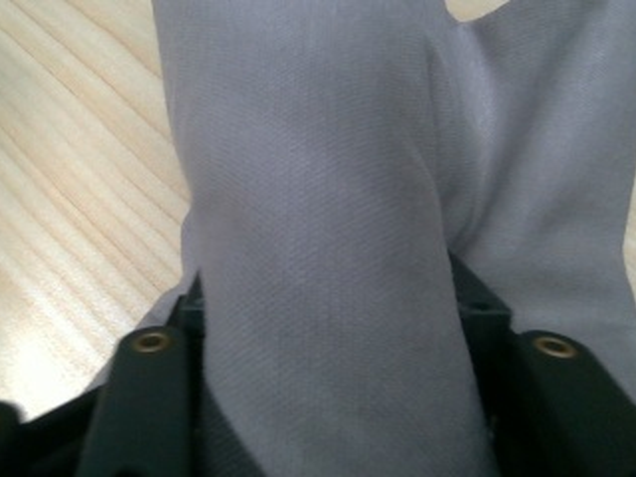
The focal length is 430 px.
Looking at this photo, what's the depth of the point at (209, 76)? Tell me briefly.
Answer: Looks like 3.0 in.
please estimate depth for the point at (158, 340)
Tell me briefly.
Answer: The point at (158, 340) sits about 2.7 in away.
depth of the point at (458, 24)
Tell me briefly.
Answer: 5.1 in from the camera.
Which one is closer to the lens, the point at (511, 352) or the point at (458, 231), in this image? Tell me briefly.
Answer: The point at (511, 352).
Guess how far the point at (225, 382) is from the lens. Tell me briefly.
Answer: Depth: 2.5 in.
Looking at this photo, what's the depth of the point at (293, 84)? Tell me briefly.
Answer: About 2.8 in.
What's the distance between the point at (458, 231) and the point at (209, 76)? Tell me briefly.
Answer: approx 2.6 in
